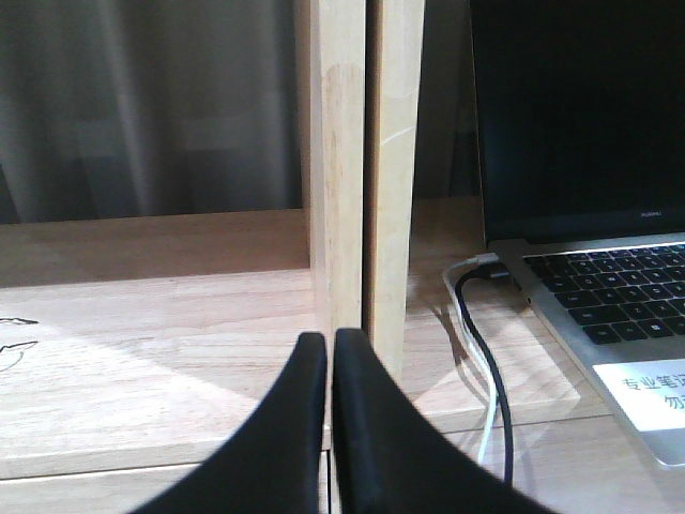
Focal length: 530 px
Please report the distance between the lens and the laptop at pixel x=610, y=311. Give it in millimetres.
368 millimetres

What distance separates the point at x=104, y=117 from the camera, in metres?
0.580 metres

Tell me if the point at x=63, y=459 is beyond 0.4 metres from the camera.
no

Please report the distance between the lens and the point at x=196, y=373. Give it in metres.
0.333 metres

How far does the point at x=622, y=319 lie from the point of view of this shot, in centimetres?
35.9 centimetres

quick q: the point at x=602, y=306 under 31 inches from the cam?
yes

